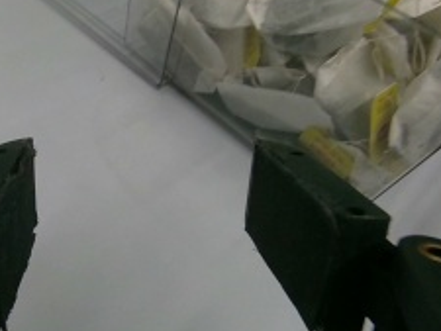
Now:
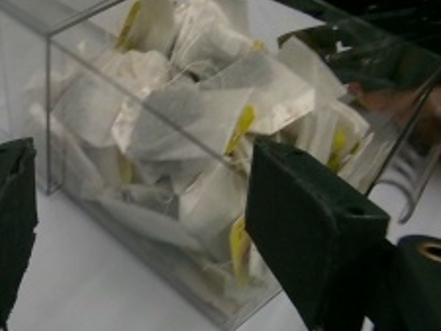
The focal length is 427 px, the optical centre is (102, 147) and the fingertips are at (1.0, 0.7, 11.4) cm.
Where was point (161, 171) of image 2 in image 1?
[293, 50]
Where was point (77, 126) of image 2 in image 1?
[203, 10]
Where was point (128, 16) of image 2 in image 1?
out of view
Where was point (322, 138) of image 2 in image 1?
out of view
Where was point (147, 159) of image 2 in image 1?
[284, 34]
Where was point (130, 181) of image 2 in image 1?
[256, 63]
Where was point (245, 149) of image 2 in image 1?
[387, 30]
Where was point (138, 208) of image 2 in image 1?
[263, 90]
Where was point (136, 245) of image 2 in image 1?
[249, 136]
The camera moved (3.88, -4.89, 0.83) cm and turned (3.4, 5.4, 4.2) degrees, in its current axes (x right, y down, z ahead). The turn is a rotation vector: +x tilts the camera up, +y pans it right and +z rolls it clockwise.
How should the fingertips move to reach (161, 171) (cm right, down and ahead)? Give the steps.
In image 1: (293, 50)
Lens distortion: small
Corrected for the turn = (293, 50) rotated by (-3.4, -5.4, -4.2) degrees = (238, 68)
Shift in y = 68 - 171 = -103 px
Pixels from centre = 68 - 147 = -79 px
Depth = (focal length · move down - pixels from centre · move ahead) / shift = (427 · (-4.89) - (-79) · 0.83) / (-103) = (-2088.03 - (-65.57)) / (-103) = -2022.46 / (-103) = 19.6 cm
Right of the camera = (x - centre x) · depth / focal length = (161 - 102) · 19.6 / 427 = 2.7 cm
Down from the camera = (y - centre y) · depth / focal length = (171 - 147) · 19.6 / 427 = 1.1 cm
Offset = (right, down, depth) - fingertips = (2.7, 1.1, 19.6) - (1.0, 0.7, 11.4) = (1.7, 0.4, 8.2) cm
Between the fingers? no
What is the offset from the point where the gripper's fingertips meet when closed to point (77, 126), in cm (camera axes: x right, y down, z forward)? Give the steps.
In image 1: (203, 10)
Lens distortion: small
Corrected for the turn = (203, 10) rotated by (-3.4, -5.4, -4.2) degrees = (151, 34)
Shift in y = 34 - 126 = -92 px
Pixels from centre = 34 - 147 = -113 px
Depth = (focal length · move down - pixels from centre · move ahead) / shift = (427 · (-4.89) - (-113) · 0.83) / (-92) = (-2088.03 - (-93.79)) / (-92) = -1994.24 / (-92) = 21.7 cm
Right of the camera = (x - centre x) · depth / focal length = (77 - 102) · 21.7 / 427 = -1.3 cm
Down from the camera = (y - centre y) · depth / focal length = (126 - 147) · 21.7 / 427 = -1.1 cm
Offset = (right, down, depth) - fingertips = (-1.3, -1.1, 21.7) - (1.0, 0.7, 11.4) = (-2.3, -1.8, 10.3) cm
Between the fingers? no
